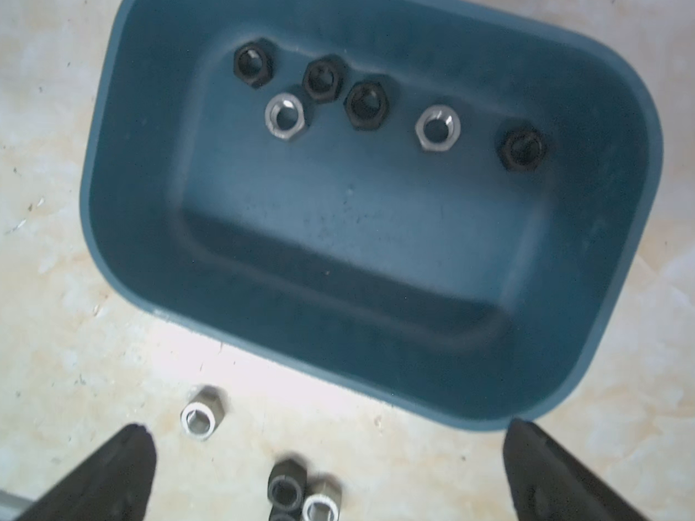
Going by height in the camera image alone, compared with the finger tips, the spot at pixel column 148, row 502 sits lower.
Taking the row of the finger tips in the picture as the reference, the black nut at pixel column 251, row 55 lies above it.
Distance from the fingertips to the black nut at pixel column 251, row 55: 19.5 cm.
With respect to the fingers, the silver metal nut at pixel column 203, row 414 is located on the left.
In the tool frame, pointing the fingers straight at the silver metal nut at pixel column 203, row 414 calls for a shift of 8.9 cm to the left and 13.9 cm down.
